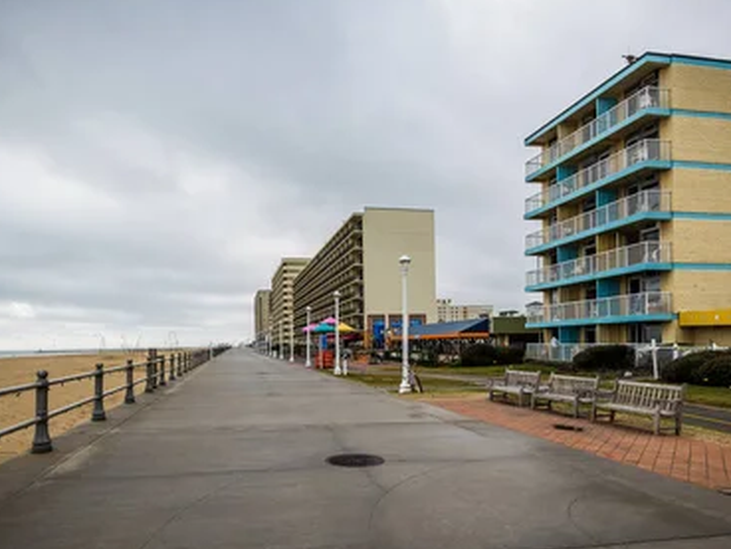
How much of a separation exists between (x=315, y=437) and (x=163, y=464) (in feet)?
8.67

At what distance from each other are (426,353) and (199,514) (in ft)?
122

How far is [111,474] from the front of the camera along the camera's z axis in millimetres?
6239

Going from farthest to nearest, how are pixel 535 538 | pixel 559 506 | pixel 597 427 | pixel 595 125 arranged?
pixel 595 125, pixel 597 427, pixel 559 506, pixel 535 538

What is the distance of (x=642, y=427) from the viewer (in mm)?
10052

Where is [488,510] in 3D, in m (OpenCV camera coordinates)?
(1.12, 2.17, 4.81)

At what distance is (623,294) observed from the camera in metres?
28.4

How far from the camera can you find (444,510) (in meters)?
4.83

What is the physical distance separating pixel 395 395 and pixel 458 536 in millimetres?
12305

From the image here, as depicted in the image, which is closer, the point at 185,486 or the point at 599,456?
the point at 185,486

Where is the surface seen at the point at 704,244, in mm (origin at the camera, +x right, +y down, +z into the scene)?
(16273, -1348, 25898)

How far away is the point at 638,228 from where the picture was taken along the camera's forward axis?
2853cm

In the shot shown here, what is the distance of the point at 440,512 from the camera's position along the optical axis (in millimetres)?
4779

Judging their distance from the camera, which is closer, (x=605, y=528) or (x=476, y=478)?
(x=605, y=528)

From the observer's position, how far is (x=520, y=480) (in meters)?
5.87

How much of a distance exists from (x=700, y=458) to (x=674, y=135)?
2354cm

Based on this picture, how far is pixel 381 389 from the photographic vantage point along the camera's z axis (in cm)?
1834

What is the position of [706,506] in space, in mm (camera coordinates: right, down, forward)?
(3226, 2204, 4949)

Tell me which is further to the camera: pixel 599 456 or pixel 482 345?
pixel 482 345

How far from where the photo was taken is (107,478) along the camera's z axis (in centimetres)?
605

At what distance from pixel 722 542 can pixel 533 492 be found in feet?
5.65

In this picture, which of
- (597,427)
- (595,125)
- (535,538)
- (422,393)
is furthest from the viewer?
(595,125)

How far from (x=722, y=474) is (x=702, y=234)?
23384 mm
